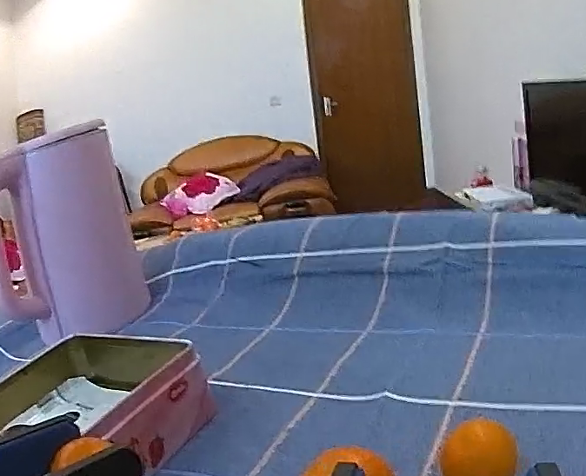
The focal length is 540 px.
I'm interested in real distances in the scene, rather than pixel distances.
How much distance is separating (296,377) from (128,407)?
0.125 m

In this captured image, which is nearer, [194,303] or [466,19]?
[194,303]

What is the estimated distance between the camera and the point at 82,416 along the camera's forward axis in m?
0.365

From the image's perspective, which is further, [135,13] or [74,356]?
[135,13]

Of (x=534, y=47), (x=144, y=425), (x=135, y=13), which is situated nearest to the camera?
(x=144, y=425)

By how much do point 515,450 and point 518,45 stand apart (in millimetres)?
2616

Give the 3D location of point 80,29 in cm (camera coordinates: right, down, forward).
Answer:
(-194.2, -185.1, 417.8)

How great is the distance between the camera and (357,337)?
1.294 feet

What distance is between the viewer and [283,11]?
421.8cm

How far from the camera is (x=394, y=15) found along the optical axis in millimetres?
4246

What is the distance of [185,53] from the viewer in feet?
13.968

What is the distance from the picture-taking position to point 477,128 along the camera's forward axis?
3.176 metres

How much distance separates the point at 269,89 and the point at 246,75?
228 mm

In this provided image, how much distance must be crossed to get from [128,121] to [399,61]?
2306 mm

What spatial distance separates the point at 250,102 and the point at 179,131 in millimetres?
629

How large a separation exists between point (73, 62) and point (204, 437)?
467.2 centimetres

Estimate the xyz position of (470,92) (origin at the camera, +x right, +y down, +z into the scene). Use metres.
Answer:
(1.077, -0.964, 3.212)

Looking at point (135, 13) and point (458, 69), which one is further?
point (135, 13)

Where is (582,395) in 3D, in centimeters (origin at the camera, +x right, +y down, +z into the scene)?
(16.1, 8.7, 25.8)

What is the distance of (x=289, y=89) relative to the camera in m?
4.345

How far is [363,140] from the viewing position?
444.3 centimetres

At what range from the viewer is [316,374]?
1.160 ft

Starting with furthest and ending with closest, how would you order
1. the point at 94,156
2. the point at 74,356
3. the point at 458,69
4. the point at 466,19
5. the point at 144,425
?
the point at 458,69 → the point at 466,19 → the point at 94,156 → the point at 74,356 → the point at 144,425
